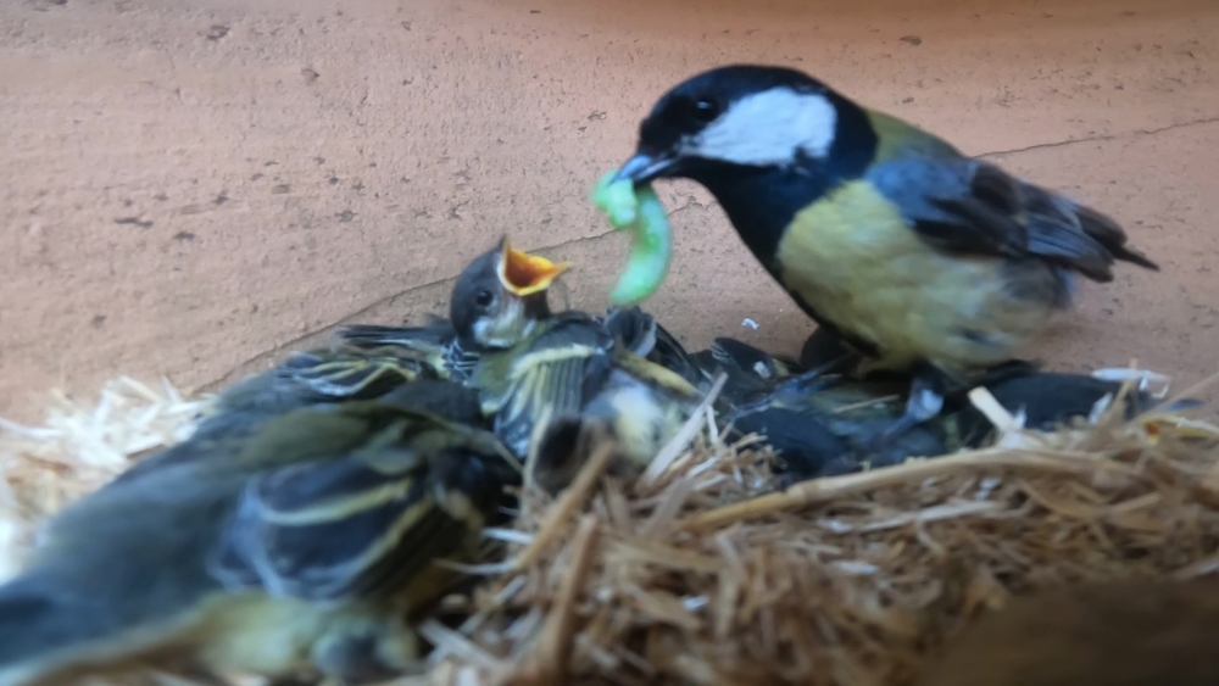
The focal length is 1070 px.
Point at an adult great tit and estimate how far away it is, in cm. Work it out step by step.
Position in the image: (880, 222)
Edge pixels: (653, 109), (1059, 310)
Size in pixels = √((1059 - 653)² + (310 - 109)²) = 453 px
Actual size ≈ 8.0 cm
Depth = focal length × actual size / size in pixels = 1070 × 8.0 / 453 = 18.9 cm
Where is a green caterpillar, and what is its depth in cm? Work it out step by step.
Position in the image: (641, 233)
Edge pixels: (616, 171), (649, 295)
Size in pixels = √((649 - 616)² + (295 - 171)²) = 128 px
Actual size ≈ 2.3 cm
Depth = focal length × actual size / size in pixels = 1070 × 2.3 / 128 = 19.2 cm
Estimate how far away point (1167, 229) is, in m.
0.252
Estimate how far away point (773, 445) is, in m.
0.183
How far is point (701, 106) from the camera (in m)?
0.188
